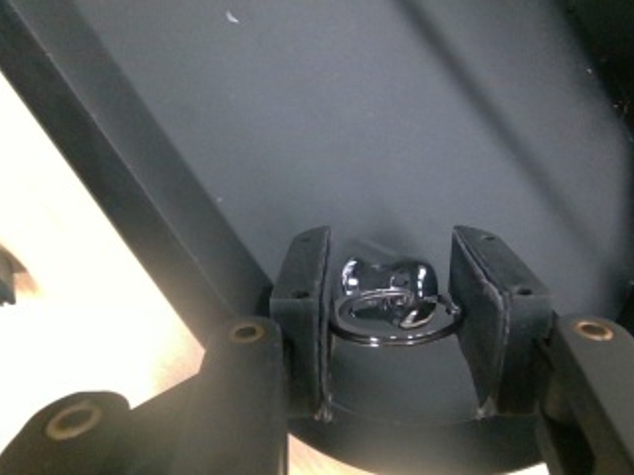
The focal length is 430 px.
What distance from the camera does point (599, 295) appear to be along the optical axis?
0.465 feet

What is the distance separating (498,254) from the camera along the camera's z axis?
8.6 centimetres

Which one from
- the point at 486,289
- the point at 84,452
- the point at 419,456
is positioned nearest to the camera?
the point at 84,452

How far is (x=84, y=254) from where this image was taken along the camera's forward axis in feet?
0.493

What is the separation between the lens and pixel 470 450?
13.0 centimetres

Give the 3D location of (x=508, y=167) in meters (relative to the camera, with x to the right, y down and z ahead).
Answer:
(0.065, -0.024, 0.141)

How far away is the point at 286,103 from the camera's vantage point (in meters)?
0.144

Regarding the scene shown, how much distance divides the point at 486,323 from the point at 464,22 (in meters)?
0.107

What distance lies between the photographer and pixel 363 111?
0.142 meters

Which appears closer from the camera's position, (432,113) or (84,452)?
(84,452)

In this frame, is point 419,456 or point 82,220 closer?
point 419,456

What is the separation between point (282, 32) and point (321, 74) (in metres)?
0.019

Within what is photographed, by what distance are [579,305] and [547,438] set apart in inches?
3.68

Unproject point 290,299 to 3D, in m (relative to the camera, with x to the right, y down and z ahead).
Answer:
(-0.004, 0.011, 0.076)

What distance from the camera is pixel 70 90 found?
0.147 meters

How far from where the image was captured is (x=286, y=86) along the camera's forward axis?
0.470 feet

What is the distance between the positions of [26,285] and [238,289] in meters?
0.071
